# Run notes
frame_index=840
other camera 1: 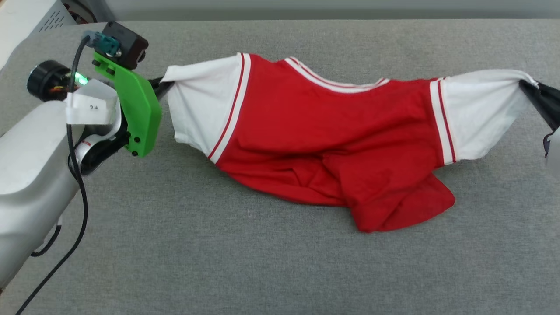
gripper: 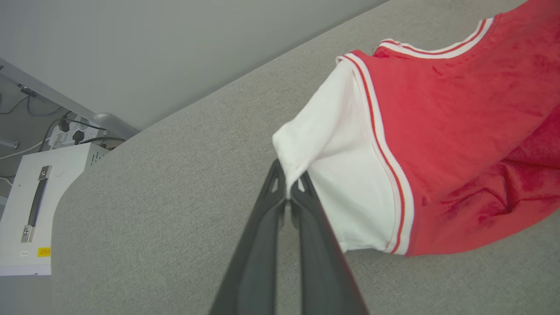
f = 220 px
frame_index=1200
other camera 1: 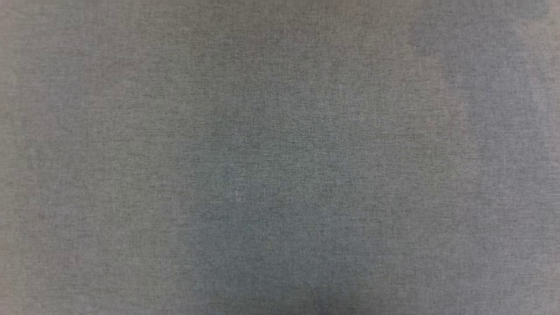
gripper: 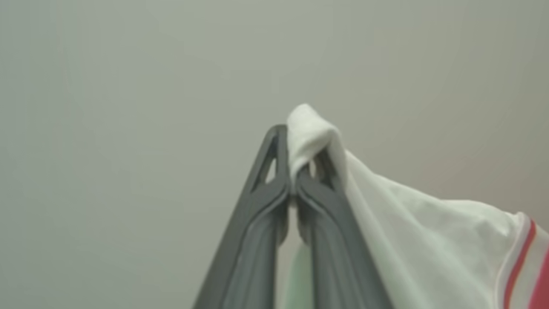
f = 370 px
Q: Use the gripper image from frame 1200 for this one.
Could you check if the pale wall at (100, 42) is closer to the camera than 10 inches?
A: No
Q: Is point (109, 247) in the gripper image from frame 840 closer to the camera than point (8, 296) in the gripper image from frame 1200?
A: Yes
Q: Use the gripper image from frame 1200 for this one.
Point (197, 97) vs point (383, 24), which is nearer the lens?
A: Point (197, 97)
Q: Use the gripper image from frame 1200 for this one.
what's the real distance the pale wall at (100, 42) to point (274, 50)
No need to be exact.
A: 8 inches
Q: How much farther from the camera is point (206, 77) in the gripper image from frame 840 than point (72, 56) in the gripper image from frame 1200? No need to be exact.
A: 4 inches
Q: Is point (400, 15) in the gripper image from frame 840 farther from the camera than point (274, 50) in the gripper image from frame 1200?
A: No
